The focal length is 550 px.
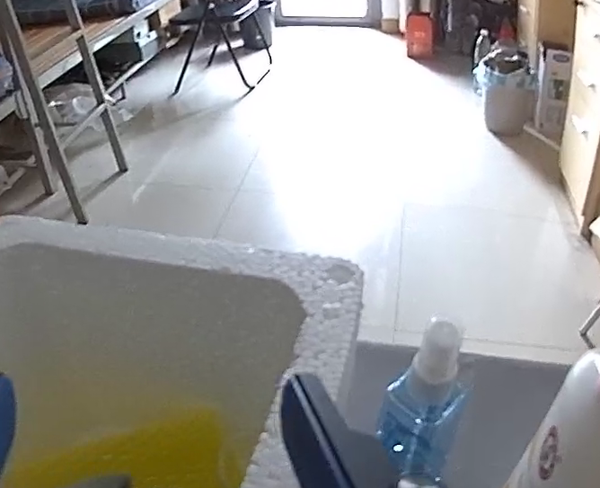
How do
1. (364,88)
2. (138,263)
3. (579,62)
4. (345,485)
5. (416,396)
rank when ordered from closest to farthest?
(345,485)
(138,263)
(416,396)
(579,62)
(364,88)

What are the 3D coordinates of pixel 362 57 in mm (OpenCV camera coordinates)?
(398, -1054, 3045)

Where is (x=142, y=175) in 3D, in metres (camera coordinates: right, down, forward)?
(-0.605, -0.266, 2.059)

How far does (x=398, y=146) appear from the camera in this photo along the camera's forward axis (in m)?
2.210

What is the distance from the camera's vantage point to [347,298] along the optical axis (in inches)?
7.47

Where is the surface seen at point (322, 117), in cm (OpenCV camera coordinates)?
(11.2, -56.1, 243.9)

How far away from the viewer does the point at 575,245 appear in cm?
169.1

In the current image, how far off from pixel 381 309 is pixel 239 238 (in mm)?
520

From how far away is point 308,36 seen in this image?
3.372 metres

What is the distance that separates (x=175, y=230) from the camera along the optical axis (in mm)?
1778

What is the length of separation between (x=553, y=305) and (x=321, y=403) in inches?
62.62

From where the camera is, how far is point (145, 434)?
0.247 metres

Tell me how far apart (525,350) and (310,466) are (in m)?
1.429

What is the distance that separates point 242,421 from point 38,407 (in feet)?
0.338

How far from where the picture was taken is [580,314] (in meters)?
1.459

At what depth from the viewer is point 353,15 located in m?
3.504

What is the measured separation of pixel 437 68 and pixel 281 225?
165.9cm

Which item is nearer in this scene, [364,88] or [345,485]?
[345,485]

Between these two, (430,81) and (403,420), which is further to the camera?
(430,81)

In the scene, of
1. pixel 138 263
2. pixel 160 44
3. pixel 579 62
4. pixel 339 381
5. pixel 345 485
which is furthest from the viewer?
pixel 160 44

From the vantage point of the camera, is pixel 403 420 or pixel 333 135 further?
pixel 333 135

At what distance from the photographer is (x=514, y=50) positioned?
2.211 metres

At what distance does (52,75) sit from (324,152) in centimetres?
110.4
